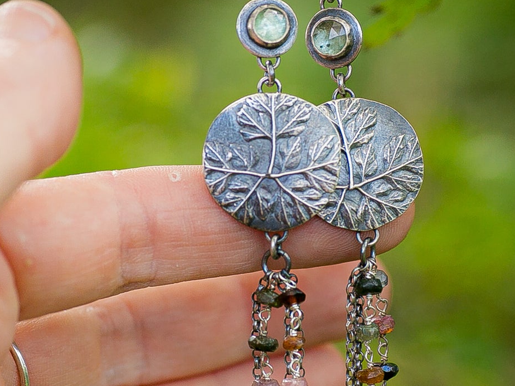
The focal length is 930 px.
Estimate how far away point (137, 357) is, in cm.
19.1
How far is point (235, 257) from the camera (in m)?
0.171
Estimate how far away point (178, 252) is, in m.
0.167
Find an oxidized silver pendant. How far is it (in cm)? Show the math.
Position in the image: (272, 160)
Opposite edges: (238, 102), (305, 220)
Apparent span = sqrt((305 - 238)^2 + (220 - 102)^2) = 136 px
Physical span: about 2.5 cm
Depth = focal length * physical span / apparent span = 930 * 2.5 / 136 = 17.1 cm
